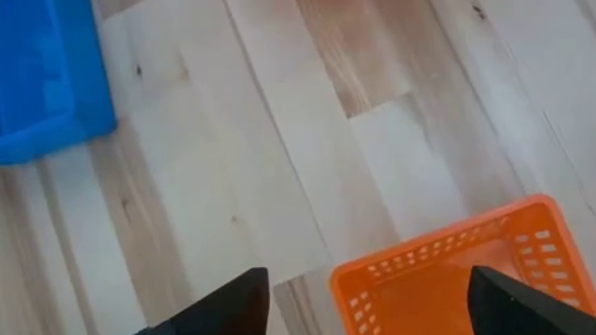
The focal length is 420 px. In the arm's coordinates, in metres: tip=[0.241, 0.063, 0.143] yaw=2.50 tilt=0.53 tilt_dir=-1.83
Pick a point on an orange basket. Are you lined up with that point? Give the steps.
Orange basket: at (399, 288)
Where the gripper would land: (401, 277)
Offset right in the image ≈ -0.002 m
Offset up in the image ≈ -0.006 m
Image right, in the arm's axes = (cos(yaw), sin(yaw)) = (cos(2.50), sin(2.50)) = (-0.801, 0.598)
Image up, in the arm's axes = (-sin(yaw), cos(yaw)) = (-0.598, -0.801)
Move = offset right × image right + offset up × image up = -0.002 × (-0.801, 0.598) + (-0.006) × (-0.598, -0.801) = (0.005, 0.004) m
Target = tip + move = (0.241, 0.063) + (0.005, 0.004) = (0.246, 0.067) m
Length of the move = √(0.005² + 0.004²) = 0.006 m
Lined up (within 0.02 m)? 0.006 < 0.02, so yes
